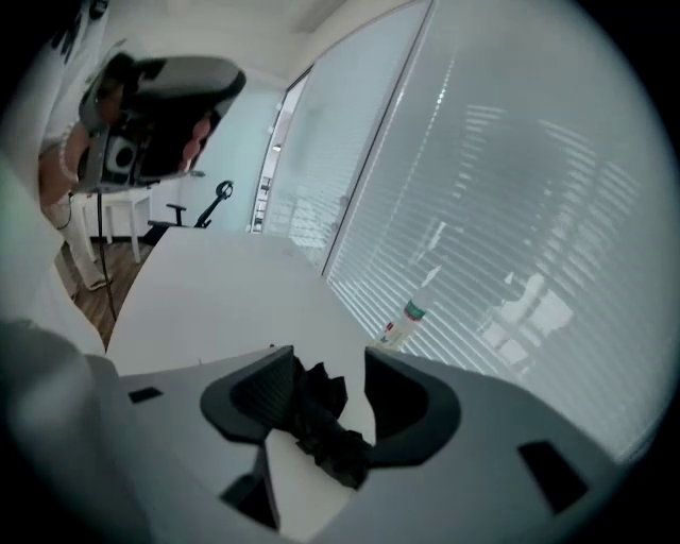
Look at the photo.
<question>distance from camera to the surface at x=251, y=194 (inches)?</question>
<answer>74.8 inches</answer>
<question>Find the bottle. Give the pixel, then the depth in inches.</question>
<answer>x=404, y=325, 12.3 inches</answer>
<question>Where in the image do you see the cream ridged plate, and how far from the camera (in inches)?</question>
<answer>not in view</answer>
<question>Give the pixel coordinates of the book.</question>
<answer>can't see any book</answer>
